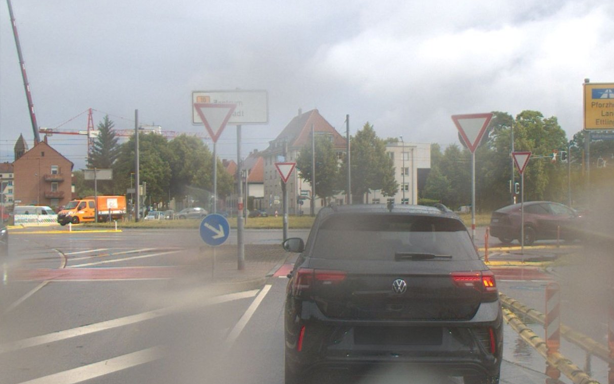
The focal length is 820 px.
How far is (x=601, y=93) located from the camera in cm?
1954

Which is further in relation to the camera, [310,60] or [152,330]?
[310,60]

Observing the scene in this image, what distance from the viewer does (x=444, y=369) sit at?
19.4 ft

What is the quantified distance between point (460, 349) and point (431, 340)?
0.89 feet

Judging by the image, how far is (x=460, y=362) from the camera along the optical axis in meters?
6.03

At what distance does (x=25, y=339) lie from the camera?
33.1 feet

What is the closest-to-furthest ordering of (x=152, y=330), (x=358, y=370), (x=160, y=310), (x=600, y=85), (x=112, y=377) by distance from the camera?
1. (x=358, y=370)
2. (x=112, y=377)
3. (x=152, y=330)
4. (x=160, y=310)
5. (x=600, y=85)

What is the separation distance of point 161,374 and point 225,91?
510 inches

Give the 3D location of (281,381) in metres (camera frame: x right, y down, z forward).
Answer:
(-0.19, 1.33, 6.00)

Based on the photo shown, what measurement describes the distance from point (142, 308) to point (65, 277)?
757 centimetres

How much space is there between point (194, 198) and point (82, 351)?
22.1 ft

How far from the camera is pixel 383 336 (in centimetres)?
605

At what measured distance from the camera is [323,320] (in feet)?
20.0

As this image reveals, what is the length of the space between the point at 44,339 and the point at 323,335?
210 inches

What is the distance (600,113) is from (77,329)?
1378cm

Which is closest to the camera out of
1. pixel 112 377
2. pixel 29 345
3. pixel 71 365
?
pixel 112 377

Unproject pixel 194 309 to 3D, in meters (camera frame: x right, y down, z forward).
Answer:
(-1.68, 1.68, 12.31)

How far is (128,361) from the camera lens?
8.18 metres

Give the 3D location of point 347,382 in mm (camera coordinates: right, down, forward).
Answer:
(295, 1335, 5969)

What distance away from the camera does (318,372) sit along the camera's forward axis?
6.01m

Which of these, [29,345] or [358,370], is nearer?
[358,370]

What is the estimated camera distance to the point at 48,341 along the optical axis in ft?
32.4

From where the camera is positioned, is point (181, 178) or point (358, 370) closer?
point (358, 370)
